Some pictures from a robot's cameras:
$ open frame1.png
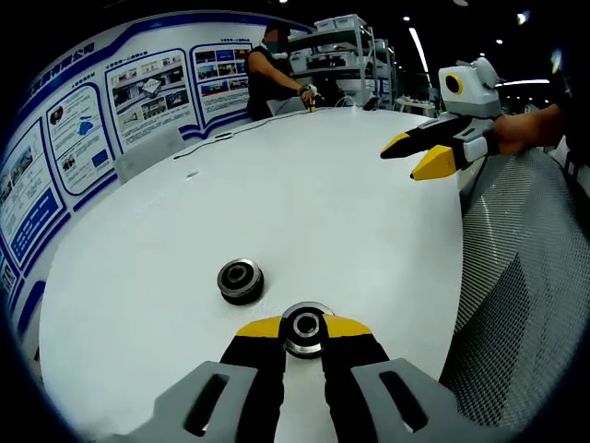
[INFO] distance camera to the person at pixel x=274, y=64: 1158 millimetres.
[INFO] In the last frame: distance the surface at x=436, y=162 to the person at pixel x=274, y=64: 1643 millimetres.
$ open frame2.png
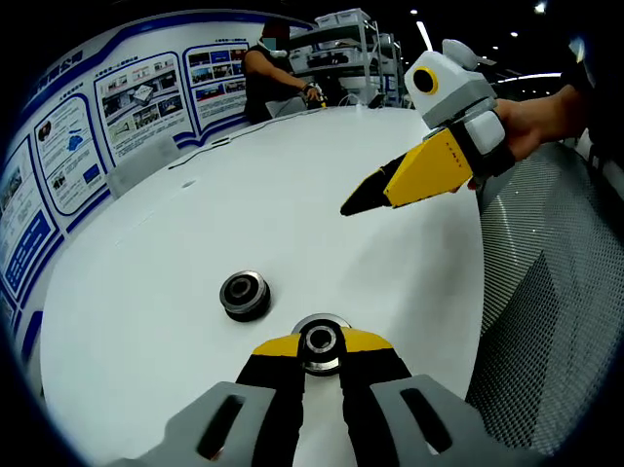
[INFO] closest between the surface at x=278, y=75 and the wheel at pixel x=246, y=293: The wheel at pixel x=246, y=293.
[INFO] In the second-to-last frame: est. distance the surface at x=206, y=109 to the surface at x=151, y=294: 2420 millimetres.
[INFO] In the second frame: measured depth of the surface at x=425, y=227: 216 millimetres.
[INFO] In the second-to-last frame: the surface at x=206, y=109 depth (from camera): 1839 millimetres.
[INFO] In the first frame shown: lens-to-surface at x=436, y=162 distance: 139 millimetres.
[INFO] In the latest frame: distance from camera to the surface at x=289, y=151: 501 millimetres.
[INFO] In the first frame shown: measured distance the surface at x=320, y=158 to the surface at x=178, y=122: 2100 millimetres.
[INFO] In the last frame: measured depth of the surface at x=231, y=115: 2064 millimetres.
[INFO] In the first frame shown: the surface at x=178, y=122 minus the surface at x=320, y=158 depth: 1210 millimetres.
